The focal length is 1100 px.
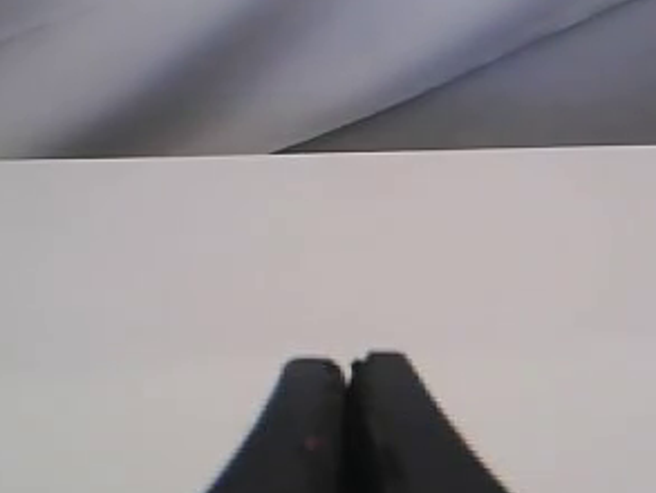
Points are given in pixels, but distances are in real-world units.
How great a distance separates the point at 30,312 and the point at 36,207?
0.390 feet

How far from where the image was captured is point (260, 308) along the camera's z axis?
54.2cm

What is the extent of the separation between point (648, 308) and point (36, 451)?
286mm

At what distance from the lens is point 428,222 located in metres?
0.616

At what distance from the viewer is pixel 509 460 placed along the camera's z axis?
43.9 centimetres

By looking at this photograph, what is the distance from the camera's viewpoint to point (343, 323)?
0.528 m

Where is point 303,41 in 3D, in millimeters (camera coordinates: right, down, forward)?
(-20, -170, 906)

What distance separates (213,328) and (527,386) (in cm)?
15.0

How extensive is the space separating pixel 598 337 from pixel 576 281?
5.1 cm

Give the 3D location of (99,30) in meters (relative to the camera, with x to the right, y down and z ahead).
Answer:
(-0.187, -0.177, 0.896)

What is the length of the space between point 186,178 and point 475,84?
1.120ft

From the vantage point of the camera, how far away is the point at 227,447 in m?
0.451

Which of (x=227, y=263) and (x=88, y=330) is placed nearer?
(x=88, y=330)

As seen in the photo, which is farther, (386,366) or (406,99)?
(406,99)

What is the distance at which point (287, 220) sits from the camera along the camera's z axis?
624mm

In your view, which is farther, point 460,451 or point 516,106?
point 516,106

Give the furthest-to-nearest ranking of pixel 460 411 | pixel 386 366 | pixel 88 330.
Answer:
pixel 88 330 > pixel 460 411 > pixel 386 366

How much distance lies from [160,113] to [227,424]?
0.514 metres

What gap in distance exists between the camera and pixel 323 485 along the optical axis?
8.9 centimetres

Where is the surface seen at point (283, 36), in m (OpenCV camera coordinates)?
(-0.037, -0.173, 0.903)

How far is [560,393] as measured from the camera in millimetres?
475

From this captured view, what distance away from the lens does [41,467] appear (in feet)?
1.458

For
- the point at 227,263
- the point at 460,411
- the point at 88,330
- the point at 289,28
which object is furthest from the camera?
the point at 289,28
